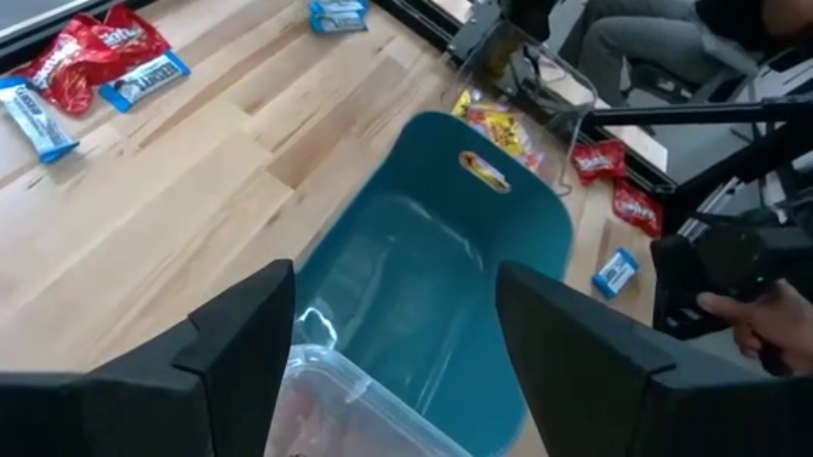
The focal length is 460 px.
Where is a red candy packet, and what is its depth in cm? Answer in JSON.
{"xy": [599, 159], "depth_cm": 67.5}
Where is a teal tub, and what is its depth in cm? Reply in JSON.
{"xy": [399, 270], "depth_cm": 47.9}
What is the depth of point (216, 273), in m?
0.41
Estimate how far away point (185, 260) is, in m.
0.40
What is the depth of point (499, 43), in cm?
66.9
